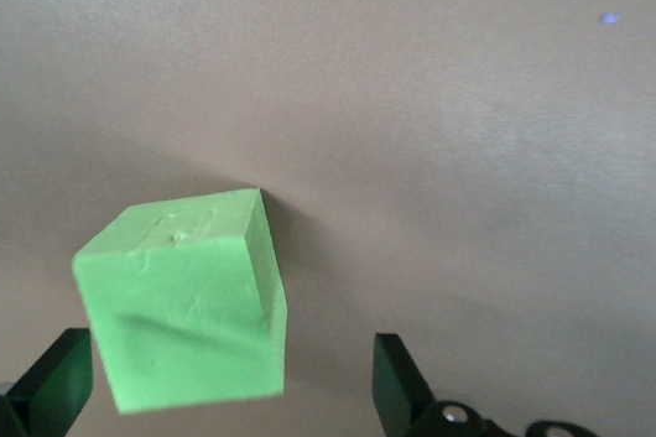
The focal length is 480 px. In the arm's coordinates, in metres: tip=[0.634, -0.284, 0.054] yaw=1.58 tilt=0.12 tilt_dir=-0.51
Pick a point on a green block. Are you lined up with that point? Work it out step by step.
Green block: at (178, 281)
Where the gripper would land: (233, 357)
Gap right in the picture ≈ -0.017 m
Gap up in the picture ≈ 0.028 m
Picture right, in the arm's axes = (cos(yaw), sin(yaw)) = (cos(1.58), sin(1.58)) = (-0.009, 1.000)
Picture up, in the arm's axes = (-sin(yaw), cos(yaw)) = (-1.000, -0.009)
Move = gap right × picture right + gap up × picture up = -0.017 × (-0.009, 1.000) + 0.028 × (-1.000, -0.009) = (-0.028, -0.017) m
Goal = tip + move = (0.634, -0.284) + (-0.028, -0.017) = (0.606, -0.301) m
Distance to move = √((-0.028)² + (-0.017)²) = 0.033 m
Lined up (within 0.02 m)? 0.033 ≥ 0.02, so no
